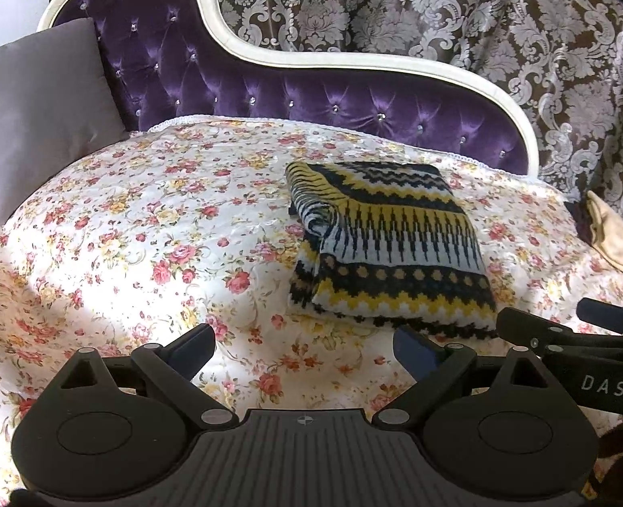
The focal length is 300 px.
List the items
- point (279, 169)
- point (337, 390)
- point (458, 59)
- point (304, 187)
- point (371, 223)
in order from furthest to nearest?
1. point (458, 59)
2. point (279, 169)
3. point (304, 187)
4. point (371, 223)
5. point (337, 390)

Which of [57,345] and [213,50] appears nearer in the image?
[57,345]

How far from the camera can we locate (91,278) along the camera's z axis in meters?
0.254

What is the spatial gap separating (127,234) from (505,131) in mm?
687

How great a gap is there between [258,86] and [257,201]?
1.273ft

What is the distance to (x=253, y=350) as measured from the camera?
207 millimetres

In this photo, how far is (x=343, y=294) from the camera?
212 millimetres

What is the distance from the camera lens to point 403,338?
0.120 metres

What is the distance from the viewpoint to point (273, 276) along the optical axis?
24.4cm

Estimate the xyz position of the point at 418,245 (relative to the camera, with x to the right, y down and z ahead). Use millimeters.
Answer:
(91, -7, 243)

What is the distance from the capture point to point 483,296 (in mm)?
221

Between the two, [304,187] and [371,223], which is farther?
[304,187]

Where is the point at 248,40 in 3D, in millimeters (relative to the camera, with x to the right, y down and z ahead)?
(-140, -491, 551)

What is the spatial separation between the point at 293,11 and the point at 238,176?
1.544 feet

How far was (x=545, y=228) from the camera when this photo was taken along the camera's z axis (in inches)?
15.46

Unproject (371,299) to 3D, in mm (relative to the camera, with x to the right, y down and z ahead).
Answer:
(43, 33, 212)

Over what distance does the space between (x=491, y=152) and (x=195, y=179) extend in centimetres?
56.9

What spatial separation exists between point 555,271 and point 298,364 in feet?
1.148

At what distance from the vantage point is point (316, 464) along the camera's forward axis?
0.046 meters

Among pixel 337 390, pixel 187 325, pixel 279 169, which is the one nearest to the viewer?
pixel 337 390

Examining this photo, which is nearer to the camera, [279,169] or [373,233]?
[373,233]

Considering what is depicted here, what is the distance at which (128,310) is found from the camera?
0.228m

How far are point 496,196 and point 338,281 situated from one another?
40.7cm
